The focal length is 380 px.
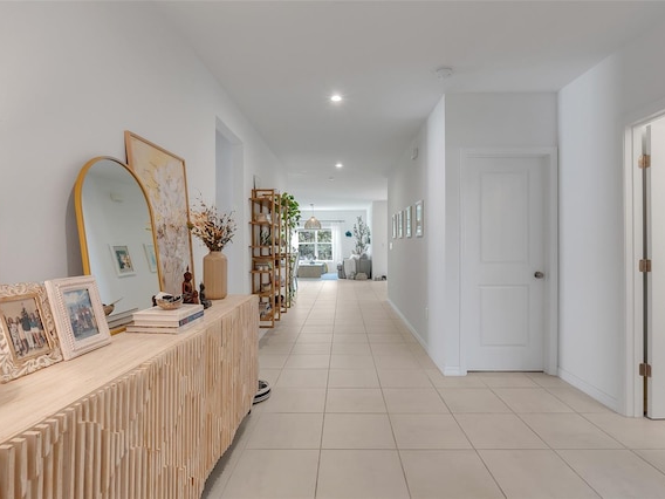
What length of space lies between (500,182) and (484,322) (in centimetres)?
143

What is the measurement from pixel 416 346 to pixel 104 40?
4289 millimetres

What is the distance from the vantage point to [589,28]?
2.57m

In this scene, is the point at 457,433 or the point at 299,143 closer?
the point at 457,433

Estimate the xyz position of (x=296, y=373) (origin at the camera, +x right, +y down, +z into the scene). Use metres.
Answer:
(-0.35, 1.23, 3.78)

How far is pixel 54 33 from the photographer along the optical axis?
1521mm

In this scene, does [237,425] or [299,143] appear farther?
[299,143]

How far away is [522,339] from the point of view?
3.80 meters

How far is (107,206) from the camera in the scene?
69.7 inches

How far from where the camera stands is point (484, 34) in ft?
8.77

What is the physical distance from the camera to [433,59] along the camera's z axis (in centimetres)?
304

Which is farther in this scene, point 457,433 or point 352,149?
point 352,149

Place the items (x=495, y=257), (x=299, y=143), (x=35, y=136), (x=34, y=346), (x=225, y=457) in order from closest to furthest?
(x=34, y=346)
(x=35, y=136)
(x=225, y=457)
(x=495, y=257)
(x=299, y=143)

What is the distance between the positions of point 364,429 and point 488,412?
1009 mm

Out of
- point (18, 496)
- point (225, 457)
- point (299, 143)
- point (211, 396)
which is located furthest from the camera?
point (299, 143)

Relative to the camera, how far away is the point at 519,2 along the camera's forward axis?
231cm

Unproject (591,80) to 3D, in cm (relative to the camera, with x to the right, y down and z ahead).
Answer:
(221, -144, 316)

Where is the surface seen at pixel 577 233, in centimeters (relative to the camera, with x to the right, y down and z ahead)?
(223, -14, 338)

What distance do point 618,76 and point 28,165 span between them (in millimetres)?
3746

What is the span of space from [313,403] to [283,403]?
236 mm

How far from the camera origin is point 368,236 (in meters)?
15.2

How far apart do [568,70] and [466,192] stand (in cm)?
131

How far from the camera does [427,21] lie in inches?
99.1
